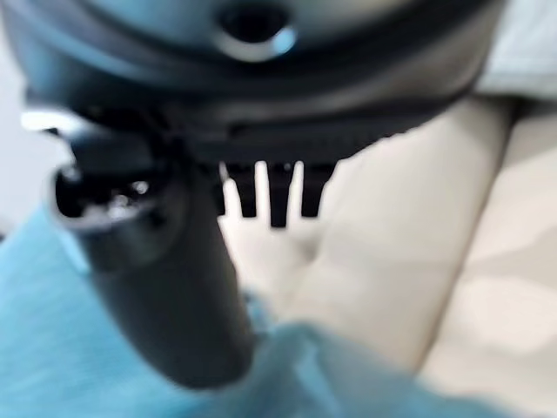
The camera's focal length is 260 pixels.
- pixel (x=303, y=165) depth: 9.8cm.
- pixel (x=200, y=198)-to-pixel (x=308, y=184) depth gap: 3.8cm.
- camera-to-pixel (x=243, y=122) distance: 5.4cm.
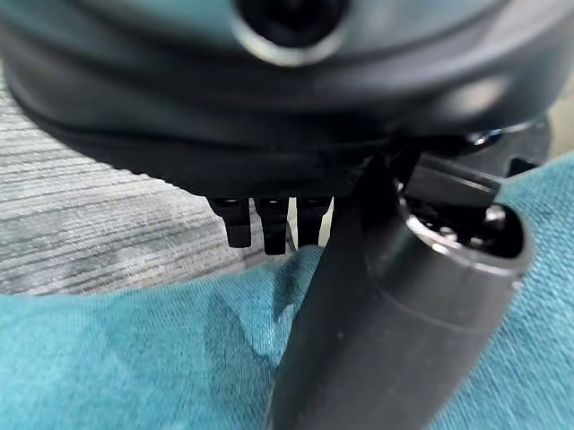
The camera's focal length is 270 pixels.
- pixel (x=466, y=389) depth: 8.7cm.
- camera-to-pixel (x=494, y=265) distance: 5.4cm.
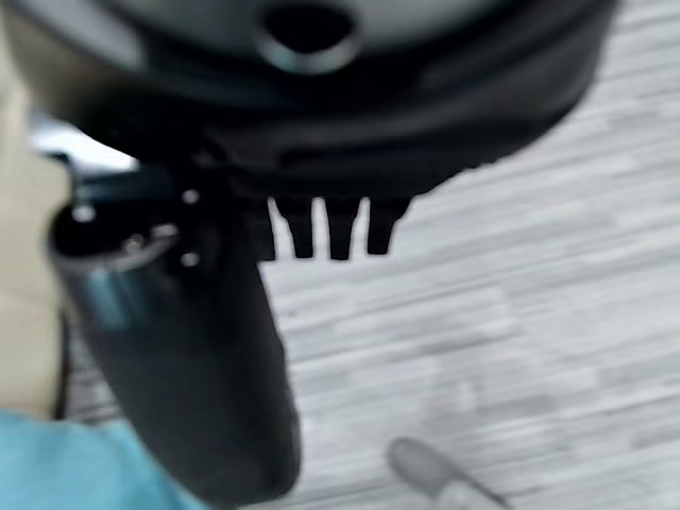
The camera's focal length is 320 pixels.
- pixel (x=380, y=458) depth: 56.8cm.
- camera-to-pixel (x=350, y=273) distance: 68.9cm.
